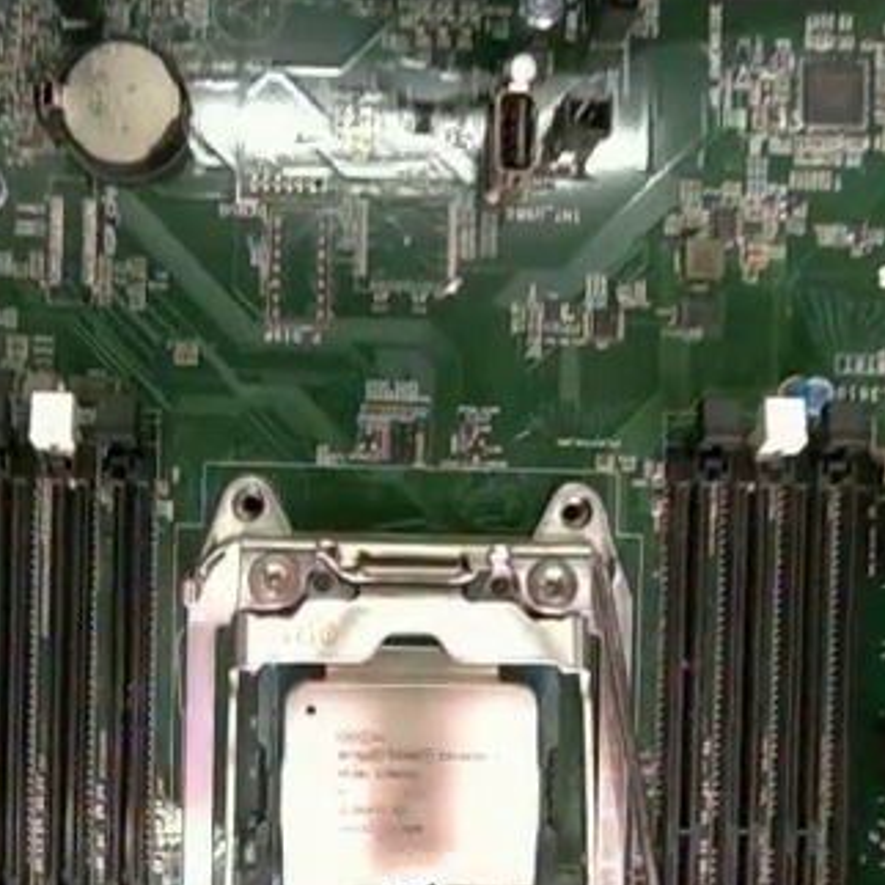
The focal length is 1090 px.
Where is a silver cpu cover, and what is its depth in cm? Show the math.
Location: (397, 699)
Edges: (182, 755), (619, 763)
Span in the image = sqrt((619 - 182)**2 + (763 - 755)**2) = 437 px
Physical span ~ 7.4 cm
Distance = focal length * physical span / span in the image = 1090 * 7.4 / 437 = 18.5 cm
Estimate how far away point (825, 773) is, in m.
0.185
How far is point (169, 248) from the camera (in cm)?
18.5
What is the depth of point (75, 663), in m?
0.182
